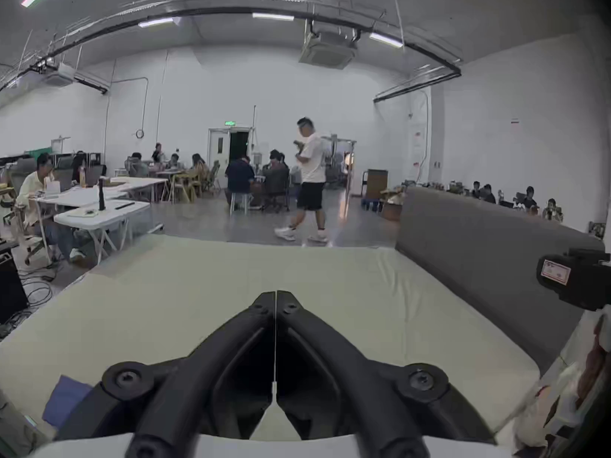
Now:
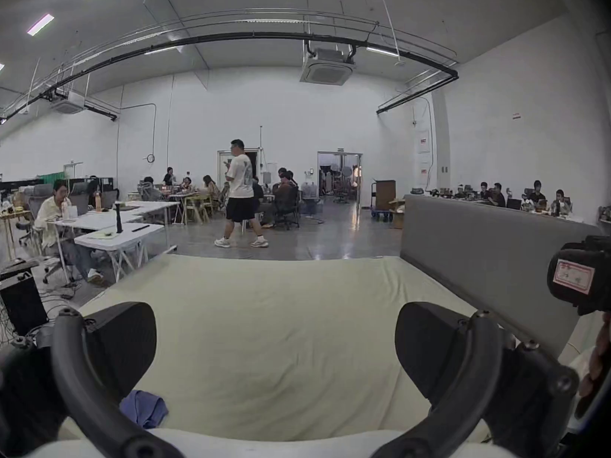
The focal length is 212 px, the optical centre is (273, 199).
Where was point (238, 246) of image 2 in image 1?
[226, 227]
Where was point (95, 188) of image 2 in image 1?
[81, 163]
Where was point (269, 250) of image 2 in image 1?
[257, 233]
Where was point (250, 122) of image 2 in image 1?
[243, 102]
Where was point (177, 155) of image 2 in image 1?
[166, 132]
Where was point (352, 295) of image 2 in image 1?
[349, 286]
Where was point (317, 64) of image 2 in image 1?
[319, 46]
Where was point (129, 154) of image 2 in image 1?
[117, 129]
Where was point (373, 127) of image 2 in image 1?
[369, 116]
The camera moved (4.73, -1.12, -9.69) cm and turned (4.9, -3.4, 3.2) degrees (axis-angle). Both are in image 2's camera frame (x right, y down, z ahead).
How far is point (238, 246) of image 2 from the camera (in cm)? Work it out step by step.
Match in image 1: (226, 227)
Lens distortion: small
Without the rotation = (226, 227) rotated by (-4.9, 3.4, -3.2) degrees = (241, 248)
Disparity in x = 241 - 238 = 3 px, too small to triangulate
Depth by eye ≈ 354.4 cm
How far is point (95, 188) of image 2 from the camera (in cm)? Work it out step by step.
Match in image 1: (81, 163)
Lens distortion: too large to triangulate
Depth by eye ≈ 232.4 cm
